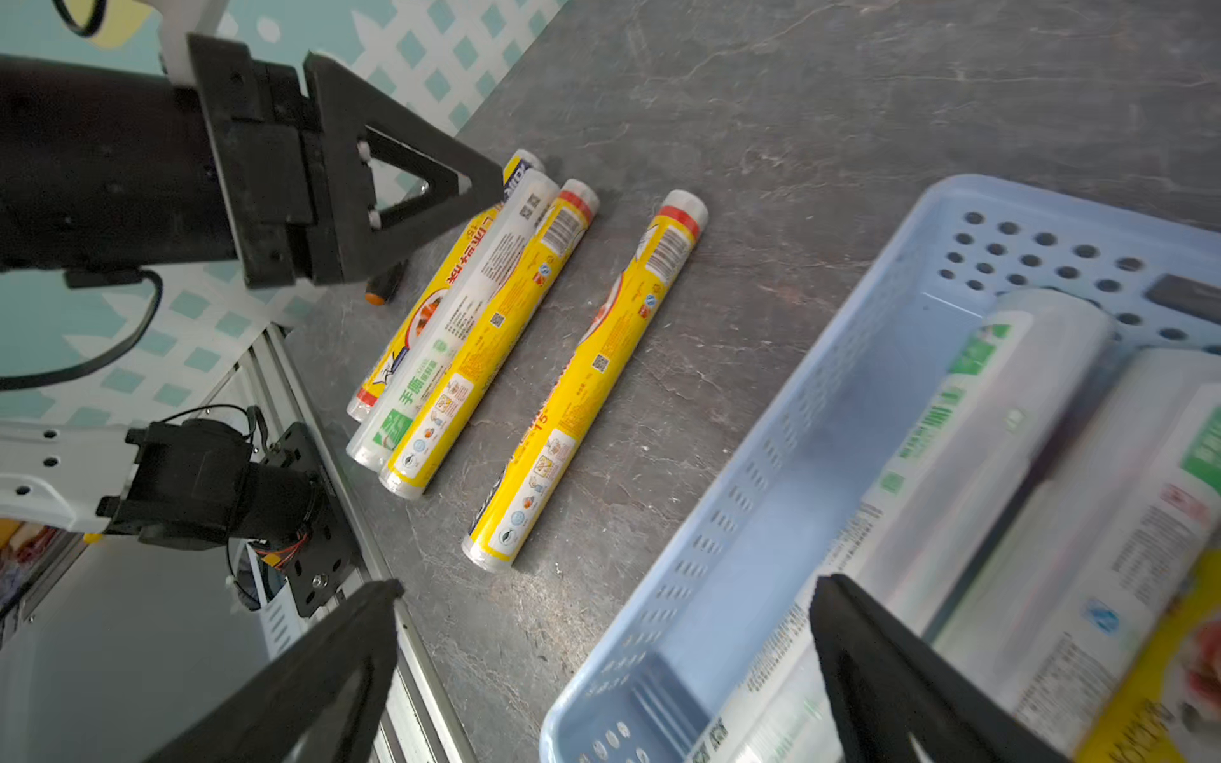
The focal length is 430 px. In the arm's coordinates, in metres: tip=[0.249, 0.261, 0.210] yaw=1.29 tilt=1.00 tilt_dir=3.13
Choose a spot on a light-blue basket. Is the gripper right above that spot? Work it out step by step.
Light-blue basket: at (989, 236)
Where the gripper would land: (729, 612)
Gap right in the image: about 0.163 m
Gap up in the image: about 0.164 m
Image right, in the arm's axes = (cos(yaw), sin(yaw)) = (cos(1.29), sin(1.29)) = (0.277, 0.961)
Image up, in the arm's axes = (-sin(yaw), cos(yaw)) = (-0.961, 0.277)
Move = gap right * image right + gap up * image up = 0.163 * (0.277, 0.961) + 0.164 * (-0.961, 0.277) = (-0.112, 0.202) m
Target = tip + move = (0.249, 0.261) + (-0.112, 0.202) = (0.137, 0.463) m
Distance to move = sqrt((-0.112)^2 + 0.202^2) = 0.231 m
Lined up (within 0.02 m)? 0.231 >= 0.02, so no
